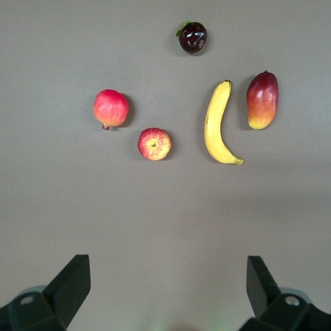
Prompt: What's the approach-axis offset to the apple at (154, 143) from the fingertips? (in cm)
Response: Around 42.4 centimetres.

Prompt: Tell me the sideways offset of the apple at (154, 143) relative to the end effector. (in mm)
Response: Left 56 millimetres.

